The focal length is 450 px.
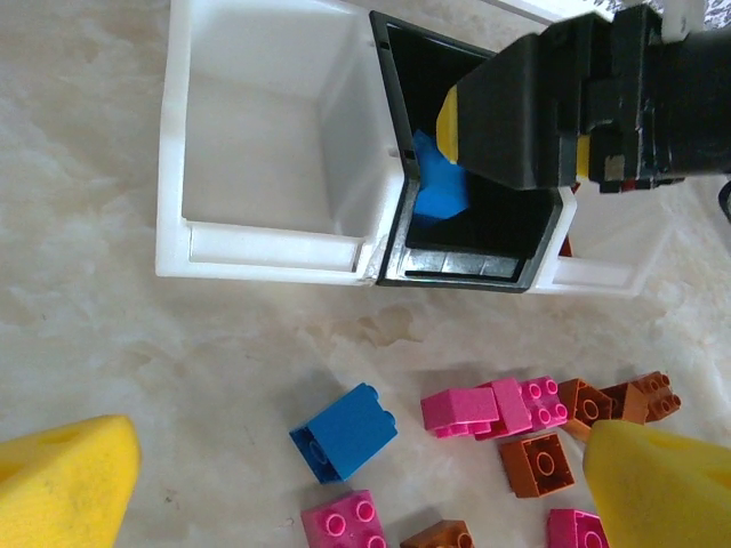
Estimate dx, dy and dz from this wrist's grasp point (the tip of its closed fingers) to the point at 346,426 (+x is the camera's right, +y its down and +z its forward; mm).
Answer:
(-6, 38, 126)

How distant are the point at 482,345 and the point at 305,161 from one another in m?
0.181

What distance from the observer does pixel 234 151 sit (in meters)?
0.300

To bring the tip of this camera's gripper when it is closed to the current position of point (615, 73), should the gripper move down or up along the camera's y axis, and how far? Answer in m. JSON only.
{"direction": "up", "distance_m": 0.108}

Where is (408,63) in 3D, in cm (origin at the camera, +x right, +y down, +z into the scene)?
(3.7, -15.7, 32.8)

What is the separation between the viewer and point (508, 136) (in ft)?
0.607

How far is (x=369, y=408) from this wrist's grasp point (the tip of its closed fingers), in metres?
0.138

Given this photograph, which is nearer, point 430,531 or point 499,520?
point 430,531

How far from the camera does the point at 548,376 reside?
33.0 centimetres

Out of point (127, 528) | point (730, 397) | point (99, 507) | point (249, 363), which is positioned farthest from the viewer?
point (730, 397)

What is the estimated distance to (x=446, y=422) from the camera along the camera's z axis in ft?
0.828

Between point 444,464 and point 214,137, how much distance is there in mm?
253

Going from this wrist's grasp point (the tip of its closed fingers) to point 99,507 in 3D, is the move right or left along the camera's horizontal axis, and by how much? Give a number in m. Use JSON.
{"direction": "left", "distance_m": 0.048}

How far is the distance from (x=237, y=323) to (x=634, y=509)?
8.24 inches

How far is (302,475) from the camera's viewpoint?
23.1 cm

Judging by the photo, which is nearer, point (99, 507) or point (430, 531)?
point (99, 507)

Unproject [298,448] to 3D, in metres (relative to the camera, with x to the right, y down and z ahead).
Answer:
(-0.031, 0.089, 0.235)

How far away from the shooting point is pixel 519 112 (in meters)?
0.180

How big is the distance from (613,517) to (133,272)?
0.236 metres

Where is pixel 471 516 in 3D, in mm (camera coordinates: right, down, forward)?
(66, 138, 258)

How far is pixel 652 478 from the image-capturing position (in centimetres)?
7.5

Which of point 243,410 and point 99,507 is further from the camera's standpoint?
point 243,410

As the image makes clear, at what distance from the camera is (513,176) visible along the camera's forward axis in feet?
0.613

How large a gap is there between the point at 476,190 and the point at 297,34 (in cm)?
17.3

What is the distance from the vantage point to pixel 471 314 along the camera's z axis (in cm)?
32.5

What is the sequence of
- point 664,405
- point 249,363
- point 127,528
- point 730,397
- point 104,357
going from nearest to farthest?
1. point 127,528
2. point 104,357
3. point 249,363
4. point 664,405
5. point 730,397

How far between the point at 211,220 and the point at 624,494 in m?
0.245
